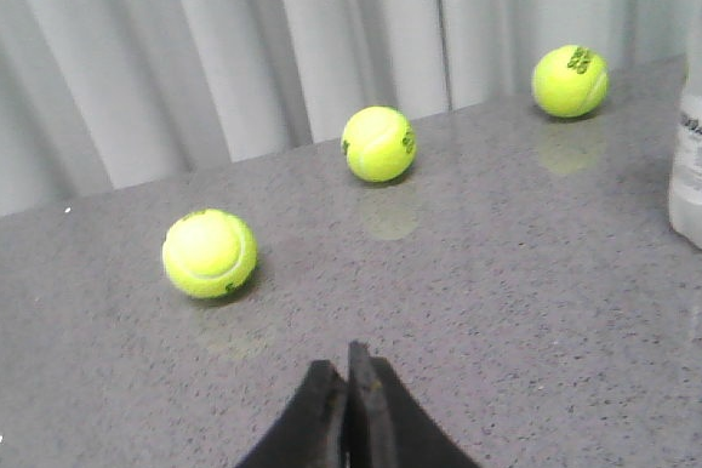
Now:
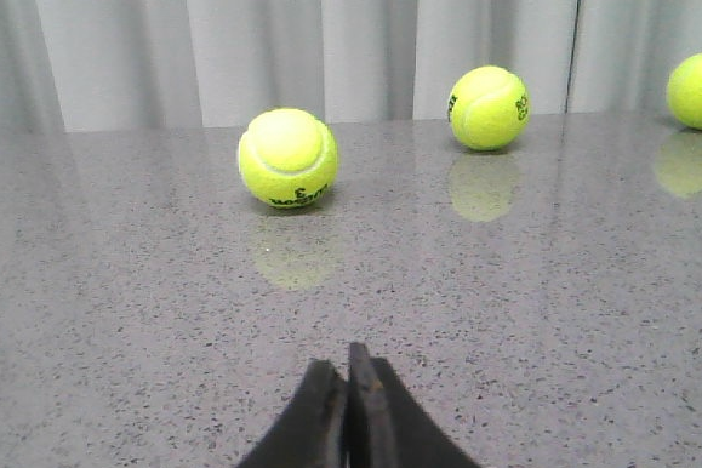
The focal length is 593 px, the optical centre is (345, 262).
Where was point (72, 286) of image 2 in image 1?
[51, 440]
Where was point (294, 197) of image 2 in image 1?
[225, 291]
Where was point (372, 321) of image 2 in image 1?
hidden
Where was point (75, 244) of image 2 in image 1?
[37, 383]
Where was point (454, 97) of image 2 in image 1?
[346, 142]
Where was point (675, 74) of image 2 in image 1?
[536, 73]
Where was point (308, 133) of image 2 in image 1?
[224, 237]
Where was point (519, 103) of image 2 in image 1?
[405, 140]
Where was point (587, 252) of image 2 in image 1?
[480, 307]
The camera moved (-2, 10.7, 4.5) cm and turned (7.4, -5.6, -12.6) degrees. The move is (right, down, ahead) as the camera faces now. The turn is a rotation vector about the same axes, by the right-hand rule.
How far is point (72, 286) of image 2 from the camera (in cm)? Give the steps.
Same point in image 1: (51, 440)
Lens distortion: small
With the camera's turn undone = (51, 440) rotated by (-7.4, 5.6, 12.6) degrees = (70, 453)
Disparity in y = 453 − 286 = 167 px
Pixels from centre = 453 − 262 = 191 px
Depth = (focal length × move down − pixels from centre × move ahead) / disparity = (593 × 10.7 − 191 × 4.5) / 167 = (6345.1 − 859.5) / 167 = 5485.6 / 167 = 32.8 cm
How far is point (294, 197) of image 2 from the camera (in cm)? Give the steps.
Same point in image 1: (225, 291)
Lens distortion: small
With the camera's turn undone = (225, 291) rotated by (-7.4, 5.6, 12.6) degrees = (271, 346)
Disparity in y = 346 − 197 = 149 px
Pixels from centre = 346 − 262 = 84 px
Depth = (focal length × move down − pixels from centre × move ahead) / disparity = (593 × 10.7 − 84 × 4.5) / 149 = (6345.1 − 378) / 149 = 5967.1 / 149 = 40.0 cm
